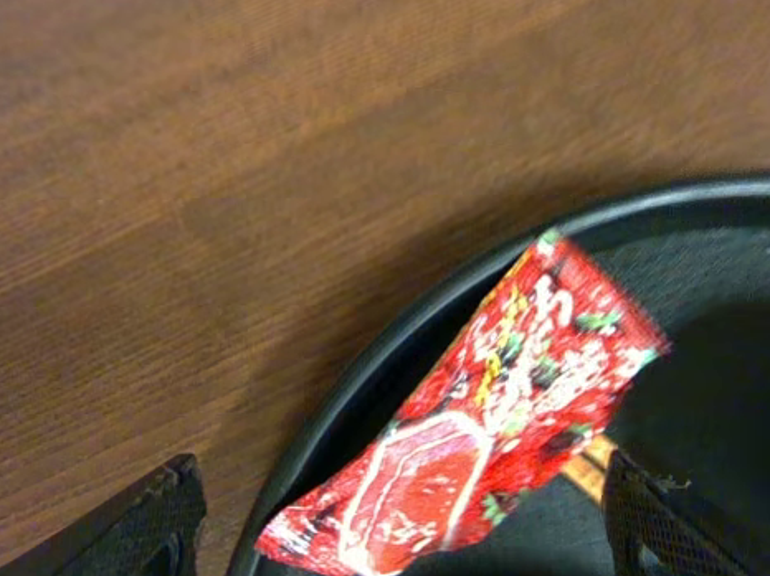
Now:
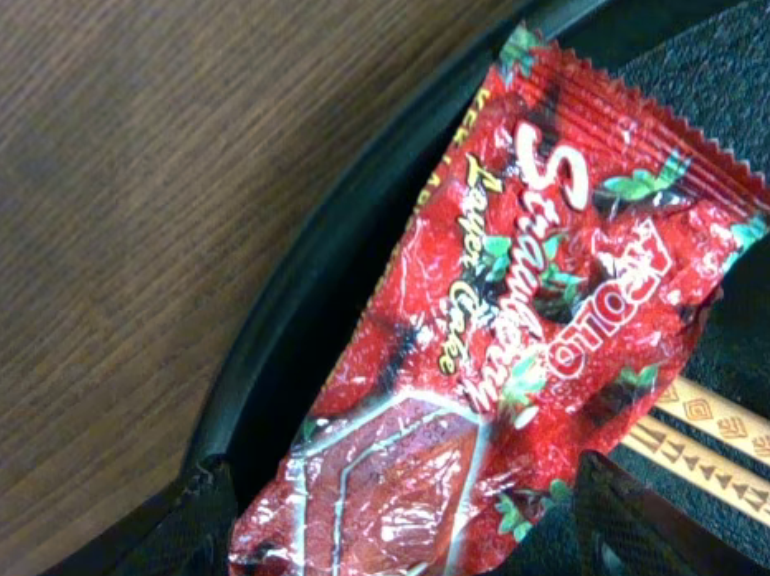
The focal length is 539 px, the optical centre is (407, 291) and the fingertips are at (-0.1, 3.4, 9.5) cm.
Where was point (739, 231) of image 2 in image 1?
[643, 354]
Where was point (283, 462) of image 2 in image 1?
[369, 446]
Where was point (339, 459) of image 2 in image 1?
[402, 450]
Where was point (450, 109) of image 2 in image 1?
[508, 257]
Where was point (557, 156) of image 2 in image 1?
[557, 296]
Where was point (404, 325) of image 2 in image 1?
[458, 373]
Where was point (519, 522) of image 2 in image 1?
[497, 513]
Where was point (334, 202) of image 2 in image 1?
[432, 294]
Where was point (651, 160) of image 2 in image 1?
[605, 308]
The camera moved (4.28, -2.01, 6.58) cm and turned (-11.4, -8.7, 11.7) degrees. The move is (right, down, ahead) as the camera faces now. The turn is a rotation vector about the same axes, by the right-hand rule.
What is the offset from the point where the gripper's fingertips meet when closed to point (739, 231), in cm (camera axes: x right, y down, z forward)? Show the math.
In image 1: (643, 354)
Lens distortion: small
Corrected for the turn = (643, 354) rotated by (11.4, 8.7, -11.7) degrees = (747, 185)
Shift in y = 185 - 231 = -46 px
Pixels from centre = 185 - 291 = -106 px
Depth = (focal length * move down - pixels from centre * move ahead) / shift = (539 * (-2.01) - (-106) * 6.58) / (-46) = (-1083.39 - (-697.48)) / (-46) = -385.91 / (-46) = 8.4 cm
Right of the camera = (x - centre x) * depth / focal length = (739 - 407) * 8.4 / 539 = 5.2 cm
Down from the camera = (y - centre y) * depth / focal length = (231 - 291) * 8.4 / 539 = -0.9 cm
Offset = (right, down, depth) - fingertips = (5.2, -0.9, 8.4) - (-0.1, 3.4, 9.5) = (5.3, -4.3, -1.1) cm
Between the fingers? no
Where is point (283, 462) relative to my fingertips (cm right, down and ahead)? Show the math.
In image 1: (369, 446)
Lens distortion: small
Corrected for the turn = (369, 446) rotated by (11.4, 8.7, -11.7) degrees = (471, 332)
Shift in x = 471 - 283 = 188 px
Pixels from centre = 471 - 407 = 64 px
Depth = (focal length * move right - pixels from centre * move ahead) / shift = (539 * 4.28 - 64 * 6.58) / 188 = (2306.92 - 421.12) / 188 = 1885.8 / 188 = 10.0 cm
Right of the camera = (x - centre x) * depth / focal length = (283 - 407) * 10.0 / 539 = -2.3 cm
Down from the camera = (y - centre y) * depth / focal length = (462 - 291) * 10.0 / 539 = 3.2 cm
Offset = (right, down, depth) - fingertips = (-2.3, 3.2, 10.0) - (-0.1, 3.4, 9.5) = (-2.2, -0.2, 0.5) cm
Between the fingers? maybe
